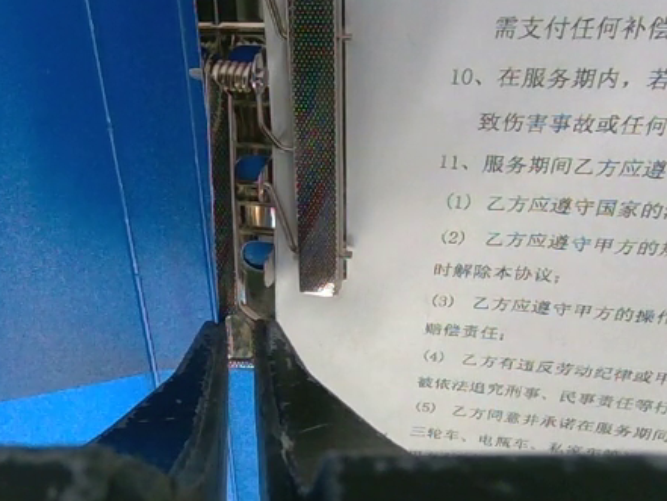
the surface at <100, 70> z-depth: 13.0 cm
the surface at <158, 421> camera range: 8.5 cm
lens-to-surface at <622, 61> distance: 12.3 cm
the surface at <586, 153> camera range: 13.2 cm
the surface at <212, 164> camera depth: 13.7 cm
